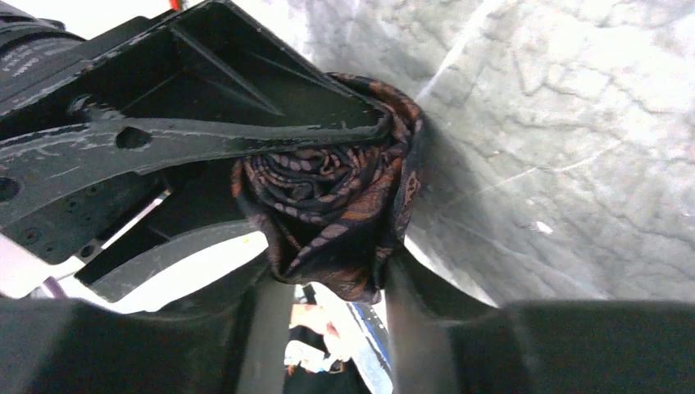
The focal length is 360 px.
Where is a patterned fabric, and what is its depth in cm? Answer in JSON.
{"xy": [326, 197], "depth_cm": 10.9}
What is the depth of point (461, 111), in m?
0.10
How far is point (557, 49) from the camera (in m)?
0.07
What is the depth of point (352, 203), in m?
0.11
